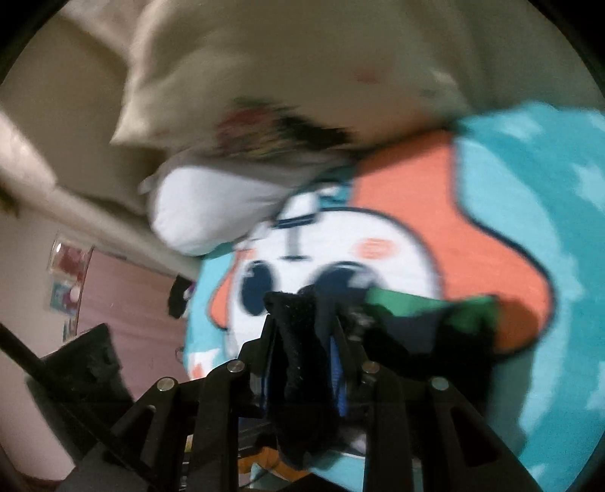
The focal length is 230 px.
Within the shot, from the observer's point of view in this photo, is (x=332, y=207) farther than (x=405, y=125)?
Yes

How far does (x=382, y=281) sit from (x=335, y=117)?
16.8cm

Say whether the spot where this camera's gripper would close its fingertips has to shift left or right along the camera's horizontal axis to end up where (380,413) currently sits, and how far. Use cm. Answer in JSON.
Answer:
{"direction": "right", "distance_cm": 2.0}

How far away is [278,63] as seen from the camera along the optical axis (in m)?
0.13

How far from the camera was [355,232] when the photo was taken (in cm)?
25.9

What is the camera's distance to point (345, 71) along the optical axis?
13.9 centimetres

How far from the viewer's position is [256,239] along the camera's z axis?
41.9 cm

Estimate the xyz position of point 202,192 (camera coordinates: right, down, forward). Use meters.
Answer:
(-0.156, -0.107, 0.340)

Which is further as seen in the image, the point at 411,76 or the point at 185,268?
the point at 185,268

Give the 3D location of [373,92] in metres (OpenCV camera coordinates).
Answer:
(0.066, -0.149, 0.161)

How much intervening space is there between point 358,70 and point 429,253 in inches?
6.74

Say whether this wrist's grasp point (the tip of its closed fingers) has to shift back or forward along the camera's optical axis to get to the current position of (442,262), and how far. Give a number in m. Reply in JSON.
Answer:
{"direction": "forward", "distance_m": 0.050}

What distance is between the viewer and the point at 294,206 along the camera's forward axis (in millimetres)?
361

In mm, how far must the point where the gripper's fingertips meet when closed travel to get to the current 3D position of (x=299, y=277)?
178

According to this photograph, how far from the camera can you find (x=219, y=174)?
32.3 cm

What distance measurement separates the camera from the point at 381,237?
232 mm

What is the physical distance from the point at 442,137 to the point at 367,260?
0.17 meters

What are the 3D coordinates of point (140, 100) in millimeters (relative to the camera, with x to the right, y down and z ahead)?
(-178, -178, 169)

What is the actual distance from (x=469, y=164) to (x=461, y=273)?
11.4cm

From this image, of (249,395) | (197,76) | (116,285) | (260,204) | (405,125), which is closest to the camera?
(249,395)

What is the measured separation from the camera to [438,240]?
187 mm

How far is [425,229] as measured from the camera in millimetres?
198

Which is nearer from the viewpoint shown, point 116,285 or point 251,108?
point 251,108

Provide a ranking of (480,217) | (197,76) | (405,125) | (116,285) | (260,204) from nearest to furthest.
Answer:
(197,76)
(480,217)
(405,125)
(260,204)
(116,285)

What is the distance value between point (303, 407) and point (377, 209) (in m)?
0.22

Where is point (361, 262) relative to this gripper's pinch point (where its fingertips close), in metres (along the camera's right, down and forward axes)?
(0.064, -0.034, 0.113)

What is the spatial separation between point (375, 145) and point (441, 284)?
7.37 inches
